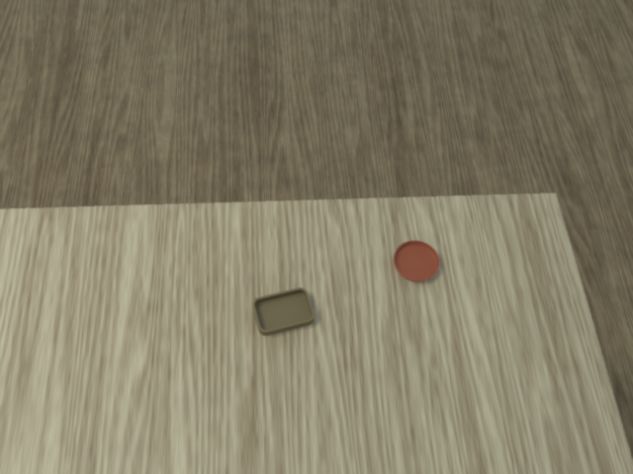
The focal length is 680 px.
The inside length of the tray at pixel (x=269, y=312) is 6.0 cm.
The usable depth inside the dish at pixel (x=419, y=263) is 0.6 cm.
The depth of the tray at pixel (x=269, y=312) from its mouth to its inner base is 0.9 cm.
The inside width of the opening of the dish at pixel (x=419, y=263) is 5.3 cm.
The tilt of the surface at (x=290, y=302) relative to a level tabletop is 0°.
